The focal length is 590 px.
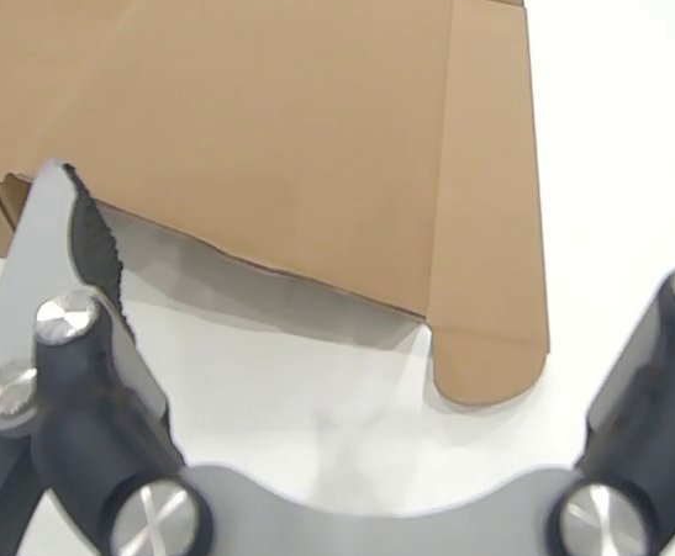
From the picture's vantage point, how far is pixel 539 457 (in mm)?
289

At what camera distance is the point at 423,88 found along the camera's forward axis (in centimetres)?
38.5

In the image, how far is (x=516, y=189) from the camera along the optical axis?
0.36m

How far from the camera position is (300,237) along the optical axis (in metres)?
0.30

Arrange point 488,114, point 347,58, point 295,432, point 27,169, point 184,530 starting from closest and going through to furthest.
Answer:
point 184,530
point 27,169
point 295,432
point 347,58
point 488,114

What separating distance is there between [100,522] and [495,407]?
9.83 inches

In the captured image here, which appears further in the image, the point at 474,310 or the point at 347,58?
the point at 347,58

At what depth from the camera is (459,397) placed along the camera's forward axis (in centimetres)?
28.6

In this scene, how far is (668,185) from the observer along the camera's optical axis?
37.9 cm

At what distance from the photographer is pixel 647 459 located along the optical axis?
0.228ft

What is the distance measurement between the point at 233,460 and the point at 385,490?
0.07 meters

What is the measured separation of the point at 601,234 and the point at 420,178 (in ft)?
0.39

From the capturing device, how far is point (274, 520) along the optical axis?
0.07 meters

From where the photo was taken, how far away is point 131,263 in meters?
0.32

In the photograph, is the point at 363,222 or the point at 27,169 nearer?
the point at 27,169

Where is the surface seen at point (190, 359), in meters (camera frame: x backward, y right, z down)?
(-0.298, -0.068, 0.037)

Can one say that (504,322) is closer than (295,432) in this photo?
No

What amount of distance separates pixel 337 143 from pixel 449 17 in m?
0.19

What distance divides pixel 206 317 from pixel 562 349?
182 mm

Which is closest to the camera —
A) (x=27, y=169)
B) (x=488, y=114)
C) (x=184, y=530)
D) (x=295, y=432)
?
(x=184, y=530)

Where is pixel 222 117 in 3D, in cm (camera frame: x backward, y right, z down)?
(-30.8, -6.1, -8.4)

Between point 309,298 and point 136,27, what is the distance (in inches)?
6.95

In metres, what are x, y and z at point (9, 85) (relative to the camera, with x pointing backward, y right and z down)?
(-0.367, -0.208, -0.119)
